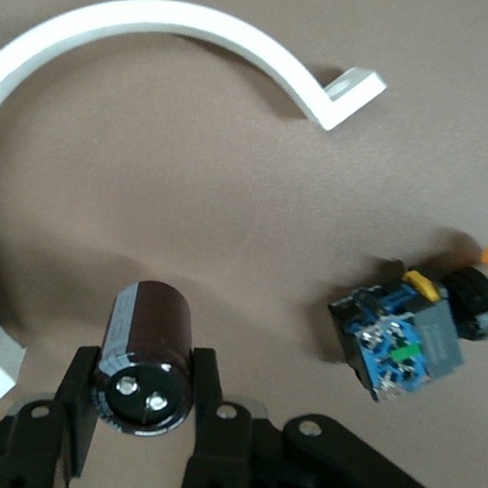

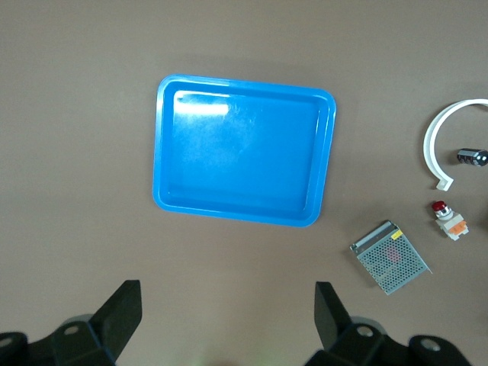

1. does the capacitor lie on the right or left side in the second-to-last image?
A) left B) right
A
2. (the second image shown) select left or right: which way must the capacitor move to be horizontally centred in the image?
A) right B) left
B
